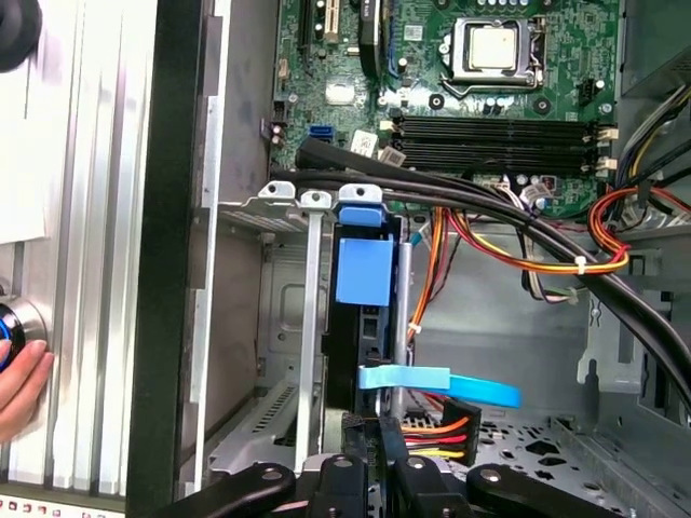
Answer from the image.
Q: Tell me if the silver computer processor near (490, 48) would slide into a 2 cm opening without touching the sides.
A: No.
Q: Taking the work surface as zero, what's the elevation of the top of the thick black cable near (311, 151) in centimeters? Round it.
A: 9 cm.
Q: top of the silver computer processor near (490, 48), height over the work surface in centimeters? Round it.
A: 2 cm.
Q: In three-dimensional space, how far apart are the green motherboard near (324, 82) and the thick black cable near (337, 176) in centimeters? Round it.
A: 11 cm.
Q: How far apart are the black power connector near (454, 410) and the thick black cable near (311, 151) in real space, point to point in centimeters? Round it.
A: 16 cm.
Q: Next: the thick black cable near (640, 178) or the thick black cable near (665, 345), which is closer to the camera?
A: The thick black cable near (665, 345).
